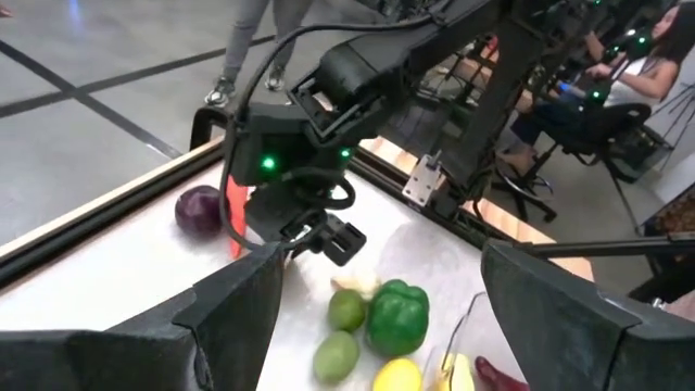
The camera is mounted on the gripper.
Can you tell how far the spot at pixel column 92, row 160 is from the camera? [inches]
About 61 in.
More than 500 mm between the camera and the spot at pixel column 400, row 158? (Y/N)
Y
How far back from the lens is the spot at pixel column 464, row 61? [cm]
It's 176 cm away.
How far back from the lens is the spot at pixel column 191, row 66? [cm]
Around 240 cm.
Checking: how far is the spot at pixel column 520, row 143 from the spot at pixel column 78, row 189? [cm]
Somewhere around 280 cm.
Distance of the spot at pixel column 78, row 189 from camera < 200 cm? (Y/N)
Y
